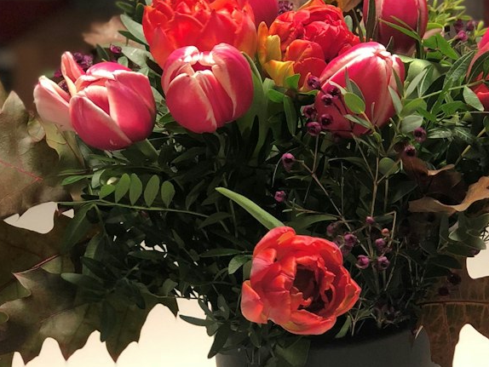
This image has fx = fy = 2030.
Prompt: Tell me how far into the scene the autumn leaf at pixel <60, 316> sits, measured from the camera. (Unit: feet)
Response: about 4.1 ft

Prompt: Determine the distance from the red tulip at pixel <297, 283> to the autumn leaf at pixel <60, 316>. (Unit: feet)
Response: about 0.6 ft

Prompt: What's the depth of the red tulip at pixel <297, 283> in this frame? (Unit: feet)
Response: about 3.9 ft

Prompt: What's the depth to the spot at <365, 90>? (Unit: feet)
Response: about 3.9 ft

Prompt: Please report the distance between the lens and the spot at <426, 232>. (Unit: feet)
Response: about 4.1 ft

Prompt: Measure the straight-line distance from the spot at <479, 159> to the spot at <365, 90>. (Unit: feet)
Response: about 0.3 ft

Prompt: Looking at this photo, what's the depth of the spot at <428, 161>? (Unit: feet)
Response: about 4.1 ft

